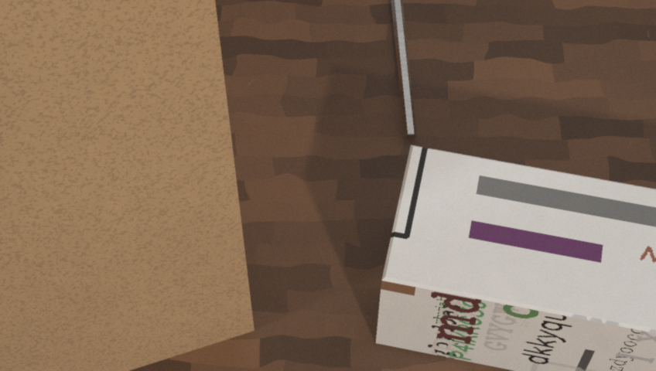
What distance separates the spot at (583, 347) from the spot at (42, 172) in inches? A rough figure will do. Leave out the unit. 6
quick q: the spot at (565, 165) farther from cam than the spot at (62, 73)? yes
Depth estimate for the spot at (583, 347), please. (Unit: inches) A rough figure will do. Leave out the unit. 12
Tell me the distance from the viewpoint to the spot at (42, 172). (Unit: inches) A rough figure will do. Leave out the unit. 10
Can you tell how far the spot at (316, 202) is from the camera in inches? A rough figure will do. Leave out the unit. 14
